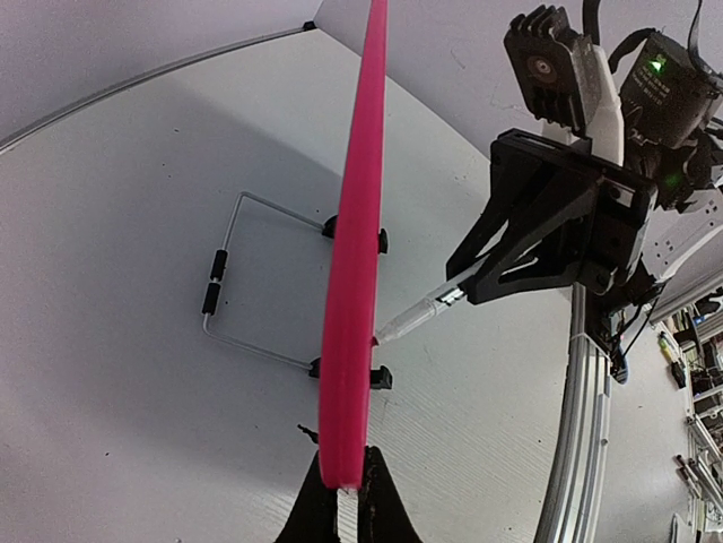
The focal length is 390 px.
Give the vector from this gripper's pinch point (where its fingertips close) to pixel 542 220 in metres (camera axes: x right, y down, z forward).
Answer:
(0.087, -0.072, 0.066)

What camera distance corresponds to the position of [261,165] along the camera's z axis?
42.1 centimetres

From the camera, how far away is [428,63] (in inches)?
27.11

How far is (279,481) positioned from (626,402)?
619 millimetres

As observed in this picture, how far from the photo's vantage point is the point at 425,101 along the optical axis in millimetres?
737

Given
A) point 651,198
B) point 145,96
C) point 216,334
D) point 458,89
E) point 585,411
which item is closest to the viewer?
point 651,198

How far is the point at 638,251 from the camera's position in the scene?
0.18 m

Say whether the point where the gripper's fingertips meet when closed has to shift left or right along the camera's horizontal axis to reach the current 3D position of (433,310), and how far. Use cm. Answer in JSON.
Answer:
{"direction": "right", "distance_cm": 3.4}

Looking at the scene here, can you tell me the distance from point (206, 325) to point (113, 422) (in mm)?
111

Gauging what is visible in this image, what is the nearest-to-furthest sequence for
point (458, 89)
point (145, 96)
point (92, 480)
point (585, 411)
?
point (92, 480), point (145, 96), point (585, 411), point (458, 89)

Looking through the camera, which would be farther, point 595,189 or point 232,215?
point 232,215

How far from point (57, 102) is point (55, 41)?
0.08m

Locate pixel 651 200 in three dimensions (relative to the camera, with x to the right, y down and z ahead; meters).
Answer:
(0.153, -0.032, 0.153)

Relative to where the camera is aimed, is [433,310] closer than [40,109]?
Yes

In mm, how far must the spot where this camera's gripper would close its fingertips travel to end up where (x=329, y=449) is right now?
51

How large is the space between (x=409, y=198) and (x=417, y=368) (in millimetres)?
240

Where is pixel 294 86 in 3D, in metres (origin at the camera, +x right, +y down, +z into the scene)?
(-0.088, -0.270, 0.538)

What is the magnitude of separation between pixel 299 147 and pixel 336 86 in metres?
0.20

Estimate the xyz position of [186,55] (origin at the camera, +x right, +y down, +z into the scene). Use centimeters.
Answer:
(-24.8, -31.3, 48.4)

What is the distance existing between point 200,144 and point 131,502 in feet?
1.18

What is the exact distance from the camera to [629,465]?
0.46m

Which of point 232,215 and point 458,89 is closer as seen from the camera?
point 232,215

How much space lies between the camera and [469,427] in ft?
1.21

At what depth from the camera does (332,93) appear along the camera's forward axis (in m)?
0.58

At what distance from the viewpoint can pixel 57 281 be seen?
0.25m

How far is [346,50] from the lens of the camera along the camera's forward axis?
69.8cm

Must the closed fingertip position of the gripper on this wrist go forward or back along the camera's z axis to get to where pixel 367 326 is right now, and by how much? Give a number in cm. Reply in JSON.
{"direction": "back", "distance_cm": 4.3}
